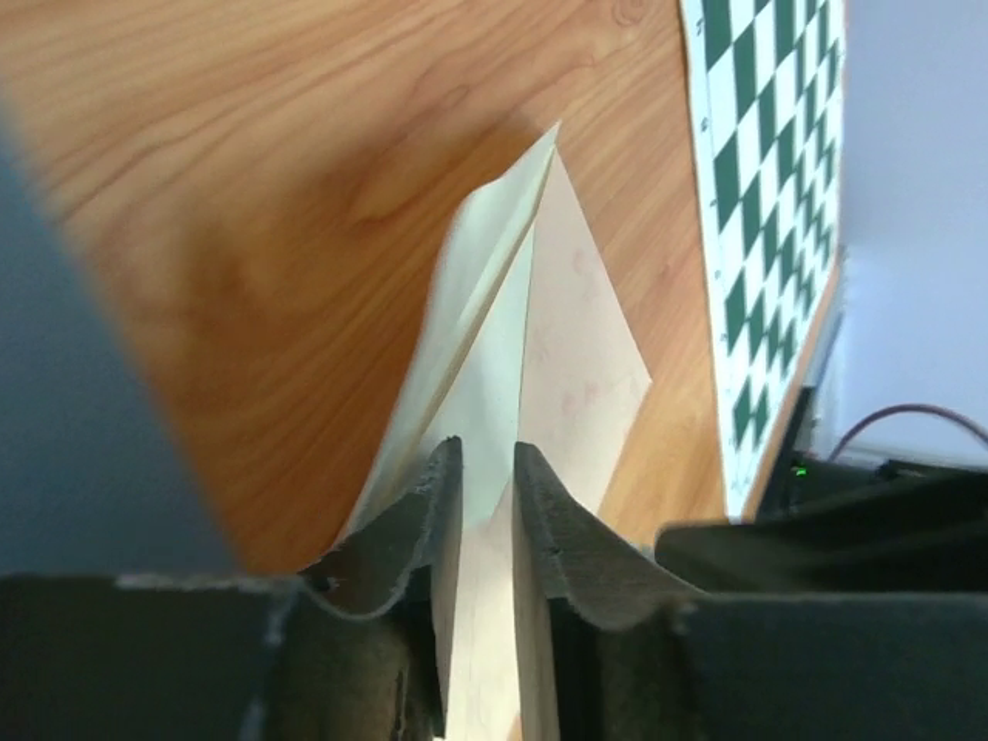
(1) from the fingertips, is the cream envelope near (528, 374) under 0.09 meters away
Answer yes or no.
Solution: Yes.
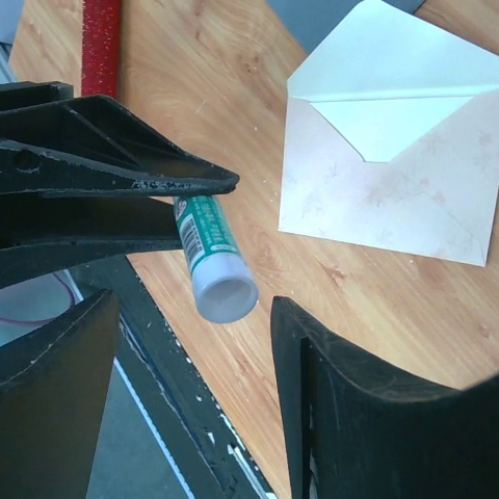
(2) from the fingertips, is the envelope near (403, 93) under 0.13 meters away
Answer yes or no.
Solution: No.
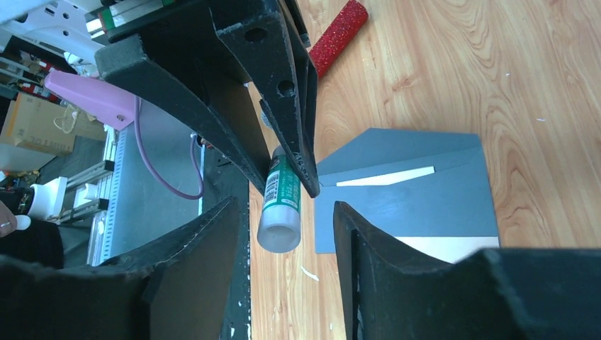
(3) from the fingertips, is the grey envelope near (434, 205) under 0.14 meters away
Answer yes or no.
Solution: No.
